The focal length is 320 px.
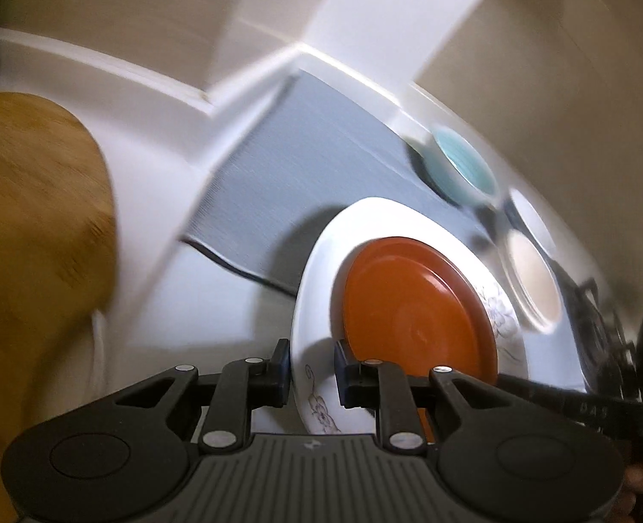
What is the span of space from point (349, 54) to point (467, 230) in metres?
0.26

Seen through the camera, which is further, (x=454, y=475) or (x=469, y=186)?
(x=469, y=186)

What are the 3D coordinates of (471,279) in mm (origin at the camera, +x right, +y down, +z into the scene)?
(124, 14, 243)

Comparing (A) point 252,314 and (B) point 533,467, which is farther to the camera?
(A) point 252,314

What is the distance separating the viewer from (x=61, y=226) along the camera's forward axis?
0.13 meters

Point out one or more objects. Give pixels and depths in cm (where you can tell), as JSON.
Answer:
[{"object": "smaller orange plate", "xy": [414, 308], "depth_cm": 20.9}, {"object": "large white flowered plate", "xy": [319, 283], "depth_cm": 17.2}, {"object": "round wooden board", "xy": [33, 220]}]

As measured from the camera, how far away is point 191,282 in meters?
0.17

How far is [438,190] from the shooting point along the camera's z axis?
379 millimetres

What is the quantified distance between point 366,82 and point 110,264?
353 mm

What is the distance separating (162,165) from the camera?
208 millimetres

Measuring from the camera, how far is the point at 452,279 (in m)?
0.23

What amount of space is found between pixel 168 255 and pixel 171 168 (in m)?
0.08

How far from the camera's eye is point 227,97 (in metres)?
0.20

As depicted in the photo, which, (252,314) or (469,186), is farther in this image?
(469,186)

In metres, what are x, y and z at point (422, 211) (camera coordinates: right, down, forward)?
(0.109, -0.055, 0.330)

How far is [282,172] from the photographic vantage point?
24.9 cm

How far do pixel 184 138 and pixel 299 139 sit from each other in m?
0.11

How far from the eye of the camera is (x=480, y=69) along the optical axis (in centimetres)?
41.3
